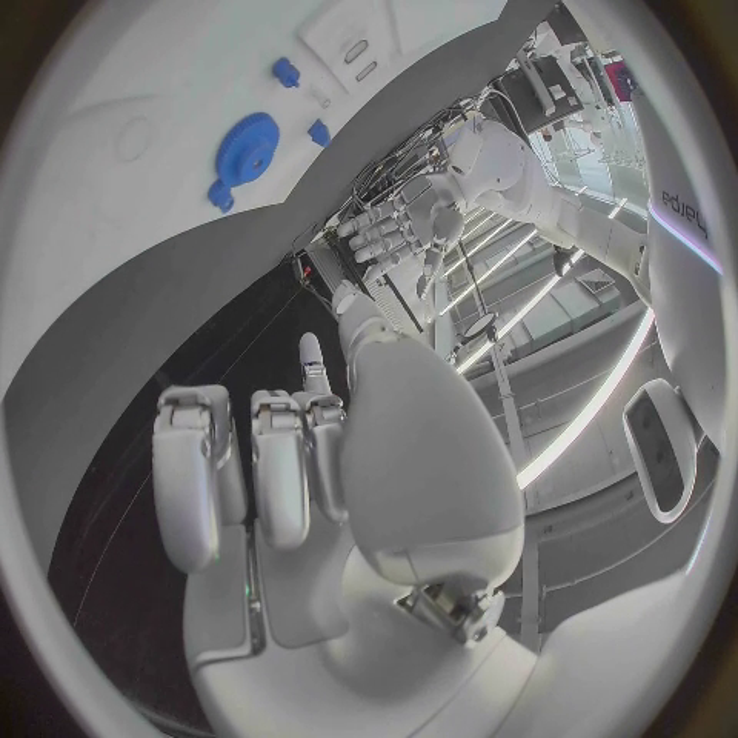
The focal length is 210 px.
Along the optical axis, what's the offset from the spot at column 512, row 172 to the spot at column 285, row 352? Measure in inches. 26.6 inches farther.
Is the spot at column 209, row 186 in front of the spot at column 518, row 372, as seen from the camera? Yep.
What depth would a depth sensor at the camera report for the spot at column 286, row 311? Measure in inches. Maybe 35.6 inches.
